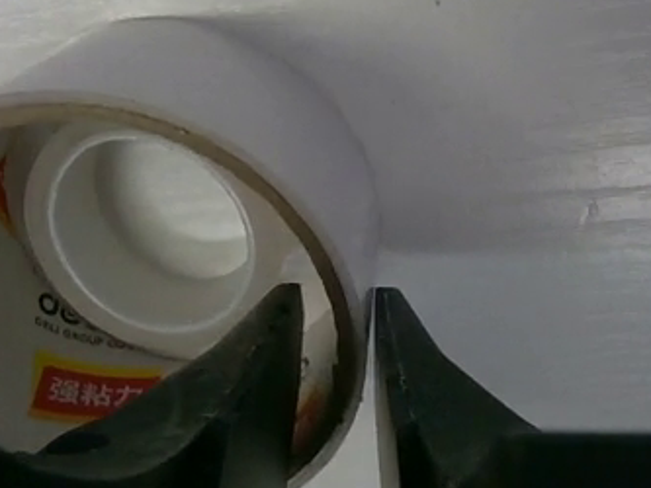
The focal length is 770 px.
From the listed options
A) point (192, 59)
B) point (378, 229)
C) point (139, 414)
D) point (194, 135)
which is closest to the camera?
point (139, 414)

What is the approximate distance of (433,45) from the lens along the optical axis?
14.0cm

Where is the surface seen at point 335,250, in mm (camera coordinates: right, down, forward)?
(2, 1, 117)

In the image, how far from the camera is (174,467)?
7.3 centimetres

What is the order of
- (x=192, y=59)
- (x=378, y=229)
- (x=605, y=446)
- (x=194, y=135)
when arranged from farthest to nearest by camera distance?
(x=378, y=229)
(x=192, y=59)
(x=194, y=135)
(x=605, y=446)

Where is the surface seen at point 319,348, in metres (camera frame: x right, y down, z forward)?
(-0.001, 0.020, 0.147)

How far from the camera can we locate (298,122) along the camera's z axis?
0.132 meters

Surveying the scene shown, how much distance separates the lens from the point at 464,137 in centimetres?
14.8

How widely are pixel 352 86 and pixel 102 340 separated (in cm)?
7.7

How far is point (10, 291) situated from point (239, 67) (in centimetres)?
6.7

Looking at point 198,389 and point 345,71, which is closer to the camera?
point 198,389

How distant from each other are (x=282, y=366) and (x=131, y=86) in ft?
0.165

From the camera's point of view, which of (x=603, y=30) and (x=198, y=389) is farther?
(x=603, y=30)

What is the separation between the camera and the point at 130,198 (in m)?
0.163

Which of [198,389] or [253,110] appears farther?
[253,110]

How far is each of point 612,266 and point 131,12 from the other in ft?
0.355

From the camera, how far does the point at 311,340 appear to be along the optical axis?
15.2 centimetres

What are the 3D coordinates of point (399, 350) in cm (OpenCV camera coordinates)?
(1.0, 1.5, 10.7)

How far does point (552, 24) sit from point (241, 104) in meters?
0.059

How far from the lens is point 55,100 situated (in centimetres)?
11.3

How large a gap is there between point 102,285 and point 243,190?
39 mm

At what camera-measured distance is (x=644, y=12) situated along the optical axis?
0.132 m

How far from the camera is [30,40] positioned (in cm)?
15.0
